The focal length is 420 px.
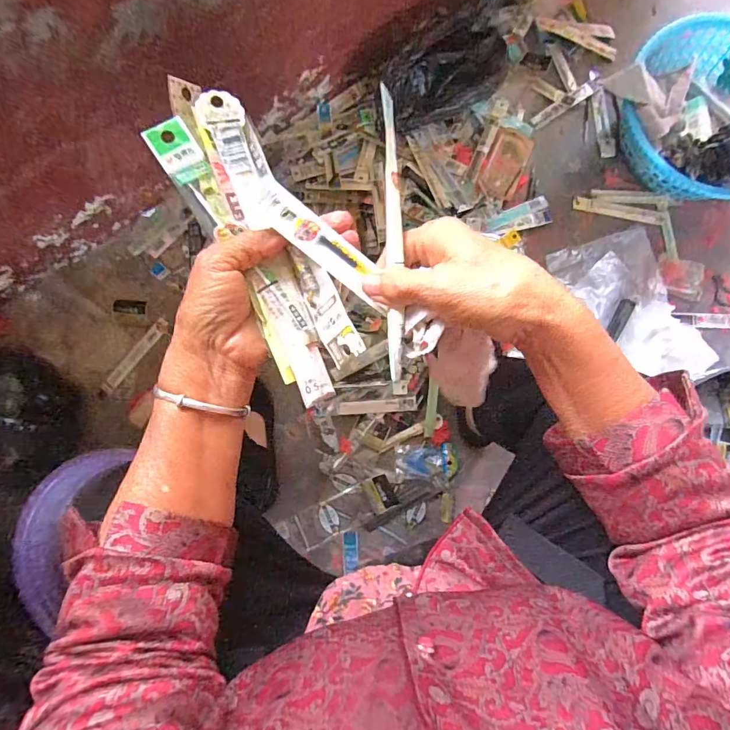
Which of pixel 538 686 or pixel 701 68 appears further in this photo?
pixel 701 68

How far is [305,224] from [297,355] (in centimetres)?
8.5

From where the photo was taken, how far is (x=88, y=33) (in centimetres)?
54.5

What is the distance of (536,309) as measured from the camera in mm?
219

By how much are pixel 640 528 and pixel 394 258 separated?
0.230 metres

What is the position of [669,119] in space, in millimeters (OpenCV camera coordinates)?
(505, -406, 655)

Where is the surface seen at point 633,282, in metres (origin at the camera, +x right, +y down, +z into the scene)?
(0.502, -0.153, 0.742)

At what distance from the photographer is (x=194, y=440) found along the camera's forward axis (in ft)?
0.888

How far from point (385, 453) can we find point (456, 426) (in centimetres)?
13.5

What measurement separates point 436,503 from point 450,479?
1.93 inches

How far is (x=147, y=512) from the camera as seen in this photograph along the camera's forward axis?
25.7cm

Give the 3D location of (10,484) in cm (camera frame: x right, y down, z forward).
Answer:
(-55.5, 18.9, 69.8)

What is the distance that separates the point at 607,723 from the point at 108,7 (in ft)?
2.615

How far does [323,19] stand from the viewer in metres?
0.663

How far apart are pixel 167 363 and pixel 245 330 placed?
0.052 m

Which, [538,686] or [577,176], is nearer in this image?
[538,686]

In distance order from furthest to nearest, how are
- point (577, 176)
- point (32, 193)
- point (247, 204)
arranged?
point (577, 176), point (32, 193), point (247, 204)

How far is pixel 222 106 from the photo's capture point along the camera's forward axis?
0.284 meters

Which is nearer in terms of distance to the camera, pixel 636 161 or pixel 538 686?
pixel 538 686

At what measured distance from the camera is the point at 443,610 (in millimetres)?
275

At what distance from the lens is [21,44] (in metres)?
0.520

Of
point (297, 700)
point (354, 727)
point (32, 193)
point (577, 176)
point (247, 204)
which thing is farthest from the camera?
point (577, 176)

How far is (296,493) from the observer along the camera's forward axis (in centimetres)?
74.7
